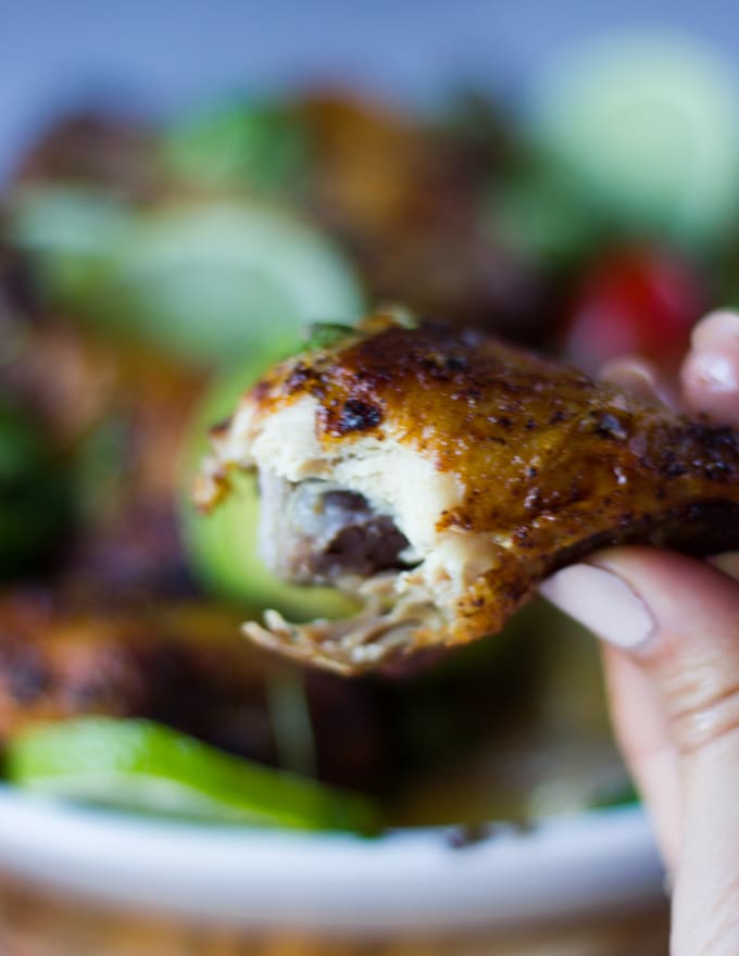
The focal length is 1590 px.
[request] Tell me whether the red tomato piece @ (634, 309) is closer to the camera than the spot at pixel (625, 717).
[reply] No
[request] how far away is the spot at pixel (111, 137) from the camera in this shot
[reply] About 29.1 centimeters.
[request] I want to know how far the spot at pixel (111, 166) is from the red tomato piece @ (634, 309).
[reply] About 9.4 centimeters.
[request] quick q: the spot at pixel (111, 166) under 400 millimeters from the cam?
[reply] Yes
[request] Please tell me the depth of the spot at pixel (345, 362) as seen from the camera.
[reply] I'd estimate 15.4 centimeters.
